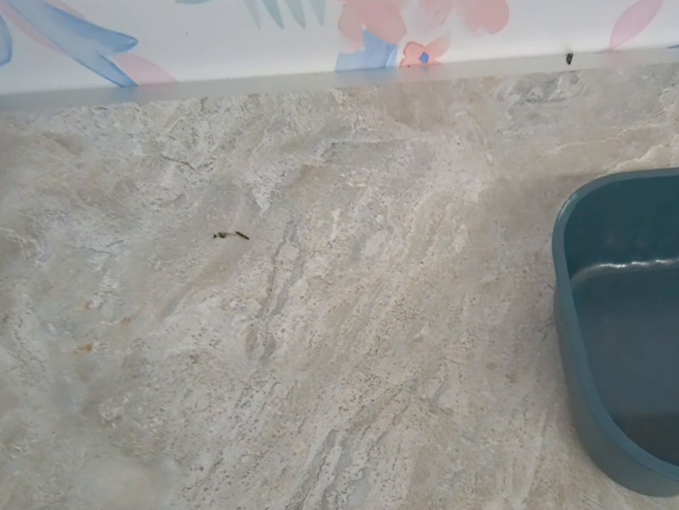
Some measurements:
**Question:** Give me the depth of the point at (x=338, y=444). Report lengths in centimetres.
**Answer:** 29.8

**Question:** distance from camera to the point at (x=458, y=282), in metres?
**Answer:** 0.344

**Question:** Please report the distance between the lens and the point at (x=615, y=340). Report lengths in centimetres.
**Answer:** 29.9

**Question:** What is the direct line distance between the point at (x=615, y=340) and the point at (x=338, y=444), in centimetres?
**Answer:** 16.7

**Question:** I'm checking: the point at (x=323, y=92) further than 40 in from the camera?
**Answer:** no

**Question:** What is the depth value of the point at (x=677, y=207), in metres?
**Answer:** 0.297

